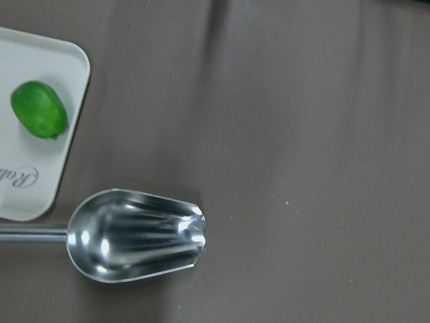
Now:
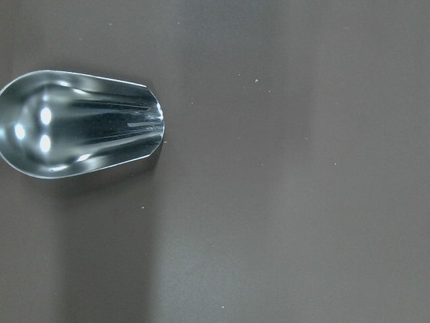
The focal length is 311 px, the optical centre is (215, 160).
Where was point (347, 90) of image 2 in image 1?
[363, 216]
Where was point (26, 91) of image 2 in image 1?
[96, 204]
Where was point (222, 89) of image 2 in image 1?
[257, 207]
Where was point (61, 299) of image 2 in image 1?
out of view
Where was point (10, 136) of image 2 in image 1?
[77, 242]
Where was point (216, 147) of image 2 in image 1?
[248, 258]
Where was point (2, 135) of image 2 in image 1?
[72, 242]
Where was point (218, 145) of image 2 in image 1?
[250, 256]
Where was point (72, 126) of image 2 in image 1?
[129, 234]
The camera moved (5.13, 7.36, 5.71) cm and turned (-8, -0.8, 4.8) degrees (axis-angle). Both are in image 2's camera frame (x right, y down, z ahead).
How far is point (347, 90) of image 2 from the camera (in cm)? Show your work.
Match in image 1: (363, 216)
Lens distortion: small
Corrected for the turn = (363, 216) rotated by (8, 0.8, -4.8) degrees = (369, 160)
Parallax in y = 160 - 90 = 70 px
Pixels from centre = 160 - 160 = 0 px
Depth = (focal length · move down - pixels from centre · move ahead) / parallax = (311 · 7.36 - 0 · 5.71) / 70 = (2288.96 - 0) / 70 = 2288.96 / 70 = 32.7 cm
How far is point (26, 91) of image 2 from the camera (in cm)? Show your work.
Match in image 1: (96, 204)
Lens distortion: small
Corrected for the turn = (96, 204) rotated by (8, 0.8, -4.8) degrees = (105, 170)
Parallax in x = 105 - 26 = 79 px
Pixels from centre = 105 - 215 = -110 px
Depth = (focal length · move right - pixels from centre · move ahead) / parallax = (311 · 5.13 - (-110) · 5.71) / 79 = (1595.43 - (-628.1)) / 79 = 2223.53 / 79 = 28.1 cm
